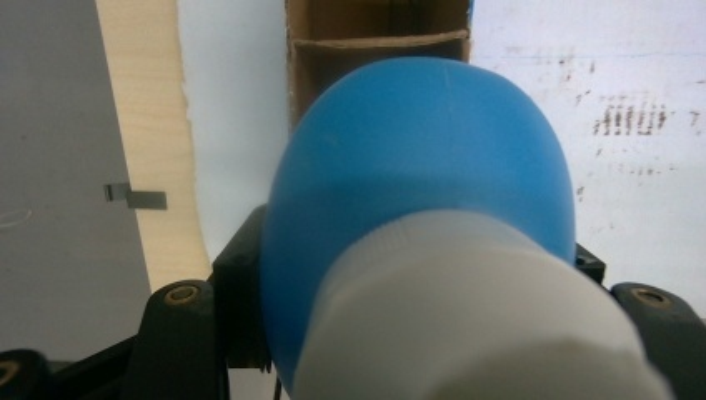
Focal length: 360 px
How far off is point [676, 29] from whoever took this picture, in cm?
Maybe 34.5 cm.
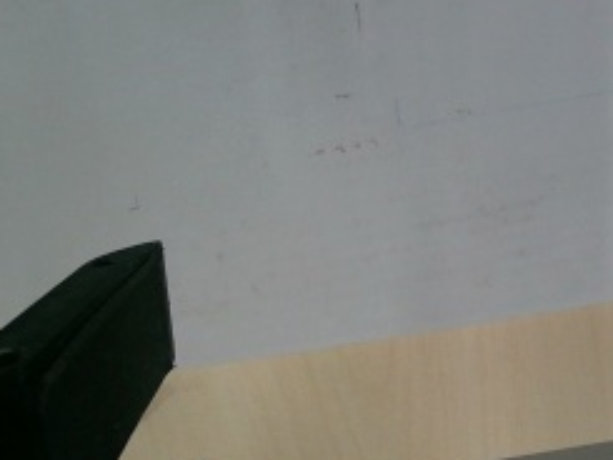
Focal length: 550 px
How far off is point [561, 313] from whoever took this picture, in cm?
Maybe 33.1 cm.
